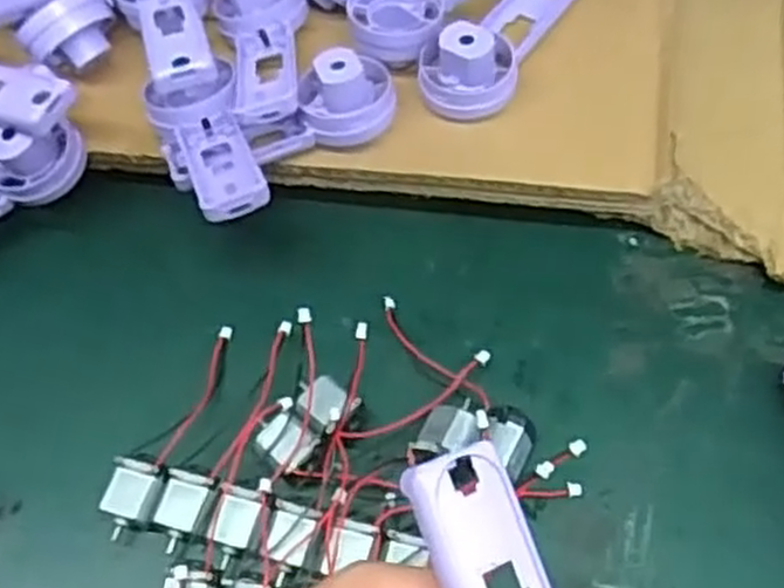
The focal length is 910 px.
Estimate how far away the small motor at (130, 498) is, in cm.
31.8
